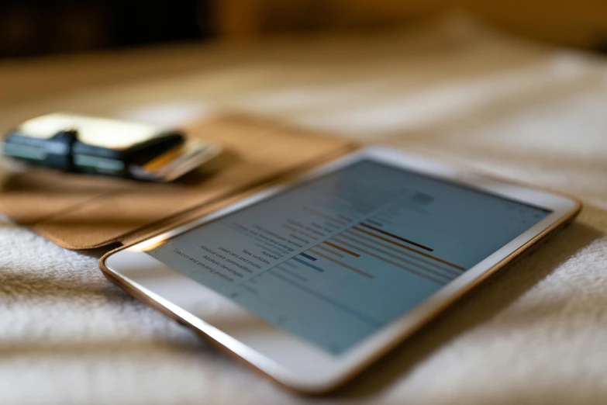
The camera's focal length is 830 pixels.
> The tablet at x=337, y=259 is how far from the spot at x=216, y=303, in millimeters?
around 62 mm
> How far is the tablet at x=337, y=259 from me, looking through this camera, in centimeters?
around 37.3 cm
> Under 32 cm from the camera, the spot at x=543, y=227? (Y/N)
N
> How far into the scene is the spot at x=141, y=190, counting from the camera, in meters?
around 0.451 m
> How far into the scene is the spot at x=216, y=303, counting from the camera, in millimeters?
around 343 mm
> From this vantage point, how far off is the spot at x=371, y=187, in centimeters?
around 44.3 cm
